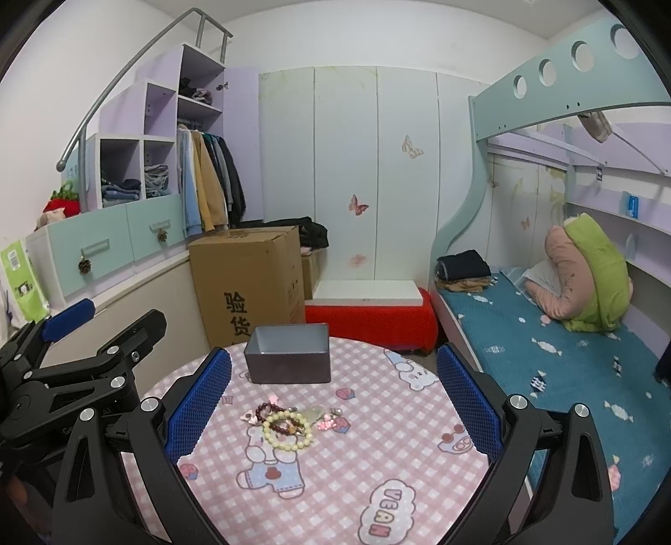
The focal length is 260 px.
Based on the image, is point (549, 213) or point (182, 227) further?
point (549, 213)

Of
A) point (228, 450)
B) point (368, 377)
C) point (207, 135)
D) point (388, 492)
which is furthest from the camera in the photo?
point (207, 135)

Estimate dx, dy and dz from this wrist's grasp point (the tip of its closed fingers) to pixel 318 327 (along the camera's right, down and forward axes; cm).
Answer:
(-2.6, 5.6, 35.9)

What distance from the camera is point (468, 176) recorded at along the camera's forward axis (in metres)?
1.419

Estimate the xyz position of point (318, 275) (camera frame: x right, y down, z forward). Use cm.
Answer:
(-8.5, -2.5, 169.6)

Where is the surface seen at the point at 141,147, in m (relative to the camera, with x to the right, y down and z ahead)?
(-0.808, -0.560, 0.774)

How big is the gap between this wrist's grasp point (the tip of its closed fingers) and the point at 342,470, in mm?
243

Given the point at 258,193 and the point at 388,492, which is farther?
the point at 258,193

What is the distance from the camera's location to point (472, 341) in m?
0.967

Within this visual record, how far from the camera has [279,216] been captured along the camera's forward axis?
1676 millimetres

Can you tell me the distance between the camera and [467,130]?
51.49 inches

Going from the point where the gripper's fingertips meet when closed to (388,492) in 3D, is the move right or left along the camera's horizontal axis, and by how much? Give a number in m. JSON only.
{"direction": "right", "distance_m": 0.066}

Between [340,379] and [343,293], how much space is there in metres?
1.144

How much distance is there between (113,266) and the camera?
0.712 meters

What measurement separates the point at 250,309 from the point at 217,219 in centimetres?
52.8

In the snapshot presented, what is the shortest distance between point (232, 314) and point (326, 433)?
91.2cm

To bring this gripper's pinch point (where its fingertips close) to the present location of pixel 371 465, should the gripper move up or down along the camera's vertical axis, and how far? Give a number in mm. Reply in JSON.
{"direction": "down", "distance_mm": 201}

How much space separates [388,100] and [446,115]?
1.283ft

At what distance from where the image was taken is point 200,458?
26.2cm

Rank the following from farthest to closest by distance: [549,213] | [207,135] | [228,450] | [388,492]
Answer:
1. [549,213]
2. [207,135]
3. [228,450]
4. [388,492]

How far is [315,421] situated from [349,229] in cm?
142.9

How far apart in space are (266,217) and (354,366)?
1.433m

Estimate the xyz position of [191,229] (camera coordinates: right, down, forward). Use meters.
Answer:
(-0.690, -0.245, 1.135)

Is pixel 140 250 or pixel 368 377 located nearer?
pixel 368 377

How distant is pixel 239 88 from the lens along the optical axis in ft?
4.255

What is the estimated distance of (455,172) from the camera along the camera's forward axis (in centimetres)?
142.7

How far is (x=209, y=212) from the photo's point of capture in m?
1.164
